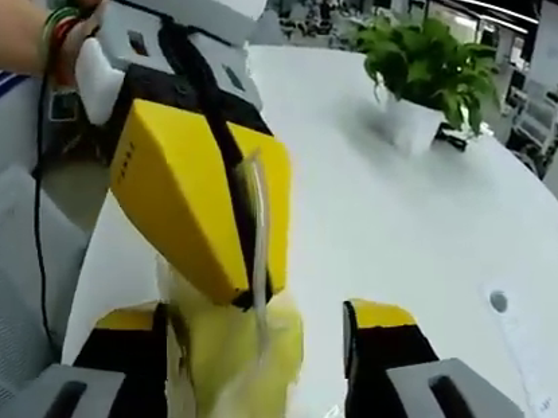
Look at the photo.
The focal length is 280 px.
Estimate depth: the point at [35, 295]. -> It's about 23.3 cm away.
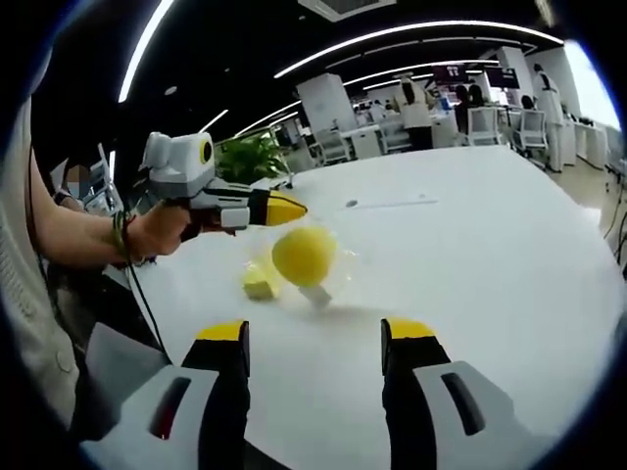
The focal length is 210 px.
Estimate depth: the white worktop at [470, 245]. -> It's about 28.8 cm away.
